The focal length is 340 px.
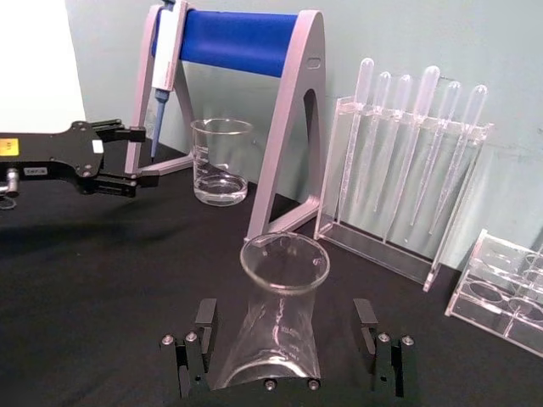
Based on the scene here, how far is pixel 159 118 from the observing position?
1.605 feet

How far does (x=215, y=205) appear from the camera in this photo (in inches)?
20.33

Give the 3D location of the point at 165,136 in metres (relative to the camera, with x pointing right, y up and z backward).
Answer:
(-0.233, 0.150, -0.750)

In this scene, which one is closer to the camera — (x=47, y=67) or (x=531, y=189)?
(x=531, y=189)

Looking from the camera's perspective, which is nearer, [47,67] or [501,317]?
[501,317]

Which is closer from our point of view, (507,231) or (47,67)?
(507,231)

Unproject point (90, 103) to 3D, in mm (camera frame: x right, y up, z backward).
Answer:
(-512, 286, -949)

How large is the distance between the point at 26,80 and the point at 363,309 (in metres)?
1.034

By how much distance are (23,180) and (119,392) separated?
0.213 m

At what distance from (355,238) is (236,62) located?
278 millimetres

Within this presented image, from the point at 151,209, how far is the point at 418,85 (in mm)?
380

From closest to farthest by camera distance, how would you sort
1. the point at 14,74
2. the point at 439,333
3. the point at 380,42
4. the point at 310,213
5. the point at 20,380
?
the point at 20,380 < the point at 439,333 < the point at 380,42 < the point at 310,213 < the point at 14,74

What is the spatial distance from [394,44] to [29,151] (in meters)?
0.403

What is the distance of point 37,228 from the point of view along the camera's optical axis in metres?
0.427

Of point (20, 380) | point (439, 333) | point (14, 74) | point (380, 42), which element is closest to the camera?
point (20, 380)

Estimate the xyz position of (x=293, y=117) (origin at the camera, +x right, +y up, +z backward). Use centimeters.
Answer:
(2.8, 9.9, -38.2)

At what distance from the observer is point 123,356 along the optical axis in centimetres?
27.5

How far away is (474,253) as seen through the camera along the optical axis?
0.330m

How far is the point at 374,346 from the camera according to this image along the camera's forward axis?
138 millimetres

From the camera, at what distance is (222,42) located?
0.426 metres

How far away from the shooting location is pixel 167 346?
0.444 ft

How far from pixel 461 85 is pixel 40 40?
97.0cm

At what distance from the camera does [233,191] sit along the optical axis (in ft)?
1.703
